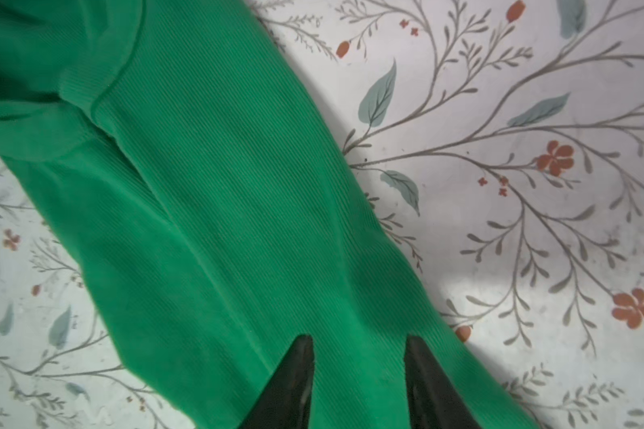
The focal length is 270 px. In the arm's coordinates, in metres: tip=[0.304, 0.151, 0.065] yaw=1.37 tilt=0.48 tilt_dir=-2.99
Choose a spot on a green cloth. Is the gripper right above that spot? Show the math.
Green cloth: at (148, 116)
Where the gripper would land: (370, 306)
Error right in the image ≈ -0.107 m
Error up in the image ≈ 0.086 m
Image right, in the arm's axes = (cos(yaw), sin(yaw)) = (cos(1.37), sin(1.37)) = (0.199, 0.980)
Image up, in the arm's axes = (-sin(yaw), cos(yaw)) = (-0.980, 0.199)
Move = error right × image right + error up × image up = -0.107 × (0.199, 0.980) + 0.086 × (-0.980, 0.199) = (-0.106, -0.088) m
New position = tip + move = (0.304, 0.151) + (-0.106, -0.088) = (0.198, 0.063) m
Distance to move = √((-0.106)² + (-0.088)²) = 0.138 m
Lined up (within 0.02 m)? 0.138 ≥ 0.02, so no
